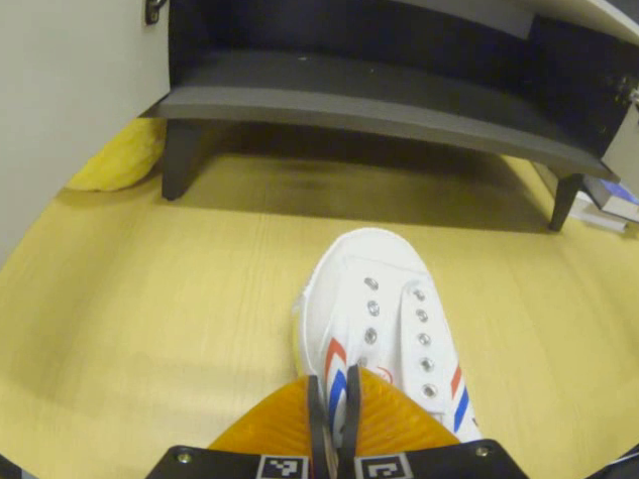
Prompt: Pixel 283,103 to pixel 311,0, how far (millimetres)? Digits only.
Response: 303

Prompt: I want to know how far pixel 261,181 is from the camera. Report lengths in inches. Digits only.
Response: 13.6

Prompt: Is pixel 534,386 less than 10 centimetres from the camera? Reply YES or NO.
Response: NO

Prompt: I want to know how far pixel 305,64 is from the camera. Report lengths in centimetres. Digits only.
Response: 34.0

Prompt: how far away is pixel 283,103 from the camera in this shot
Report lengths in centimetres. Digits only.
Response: 22.7

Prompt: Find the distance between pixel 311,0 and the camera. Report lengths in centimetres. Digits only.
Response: 34.9

